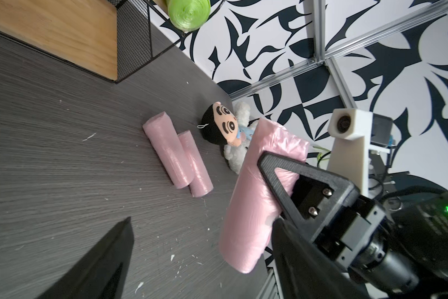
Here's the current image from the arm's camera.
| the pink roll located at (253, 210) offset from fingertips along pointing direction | 0.064 metres |
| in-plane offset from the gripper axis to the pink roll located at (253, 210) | Right: 0.053 metres; down: 0.060 metres |
